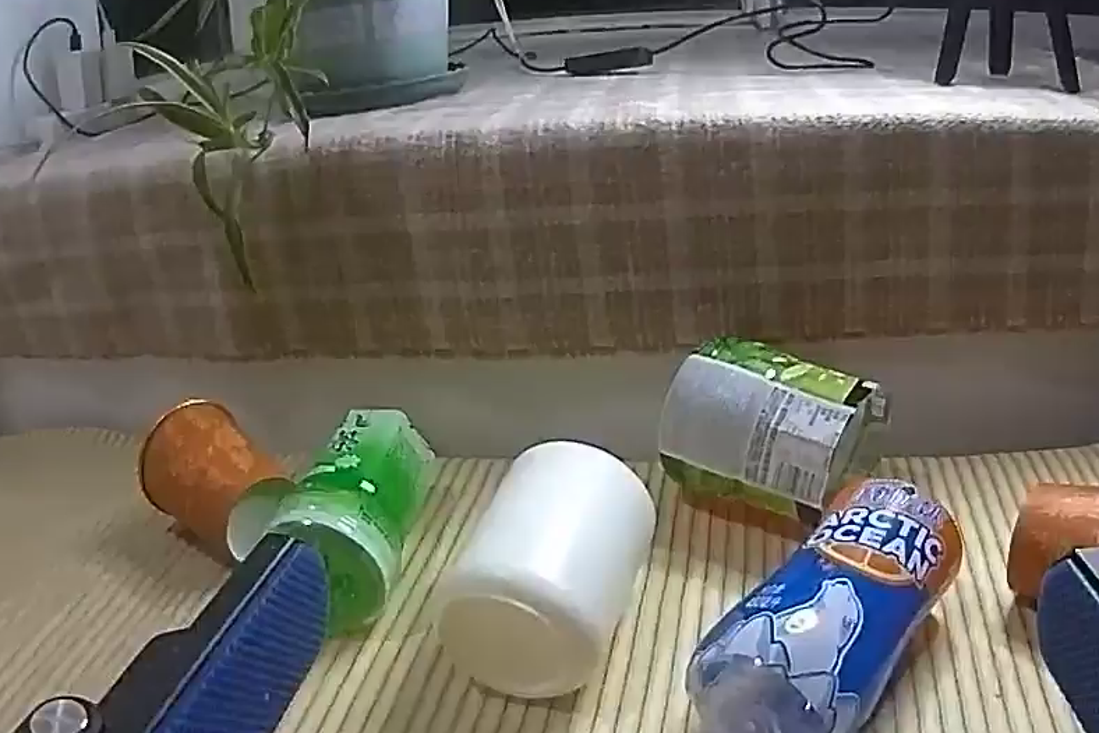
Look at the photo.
the white cup width = 6.9cm.
distant one of the green bottle, the white cup = The green bottle.
